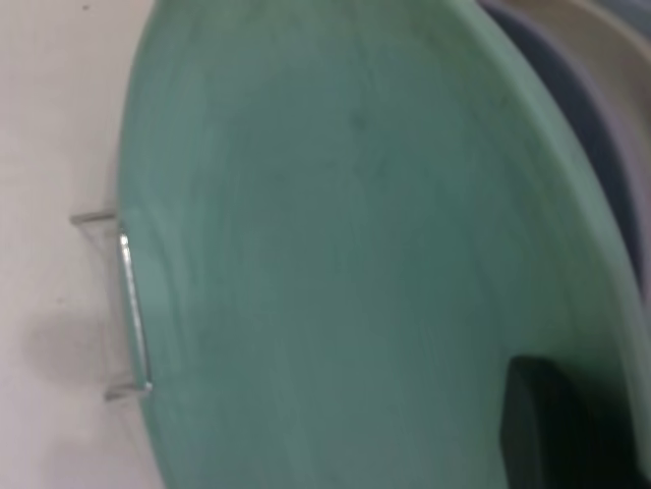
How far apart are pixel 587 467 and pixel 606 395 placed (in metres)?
0.037

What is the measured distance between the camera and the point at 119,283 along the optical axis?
0.312 m

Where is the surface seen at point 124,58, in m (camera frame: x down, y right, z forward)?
(-0.101, -0.103, 0.329)

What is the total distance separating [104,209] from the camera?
1.039 feet

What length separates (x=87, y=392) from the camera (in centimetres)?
30.5

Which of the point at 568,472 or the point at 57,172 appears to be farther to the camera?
the point at 57,172

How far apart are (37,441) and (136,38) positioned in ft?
0.688

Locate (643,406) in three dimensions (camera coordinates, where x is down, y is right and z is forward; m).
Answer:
(0.027, 0.056, 0.108)

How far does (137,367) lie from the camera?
1.020ft

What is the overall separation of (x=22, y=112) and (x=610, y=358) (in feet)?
0.942

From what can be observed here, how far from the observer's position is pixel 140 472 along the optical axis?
31.3 cm

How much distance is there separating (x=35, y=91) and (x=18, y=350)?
127 millimetres

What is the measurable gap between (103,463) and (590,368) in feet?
0.841

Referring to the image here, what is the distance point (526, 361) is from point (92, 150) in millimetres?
260

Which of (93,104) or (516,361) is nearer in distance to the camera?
(516,361)

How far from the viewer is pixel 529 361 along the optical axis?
12.3cm

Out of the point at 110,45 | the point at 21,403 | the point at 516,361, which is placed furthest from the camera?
the point at 110,45

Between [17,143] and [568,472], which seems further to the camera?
[17,143]

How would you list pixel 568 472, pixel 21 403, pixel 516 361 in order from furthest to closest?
pixel 21 403
pixel 516 361
pixel 568 472

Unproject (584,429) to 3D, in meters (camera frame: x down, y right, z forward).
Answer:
(0.028, 0.041, 0.097)

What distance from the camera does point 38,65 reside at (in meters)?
0.310

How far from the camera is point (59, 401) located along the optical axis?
0.300 m

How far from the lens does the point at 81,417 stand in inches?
11.94
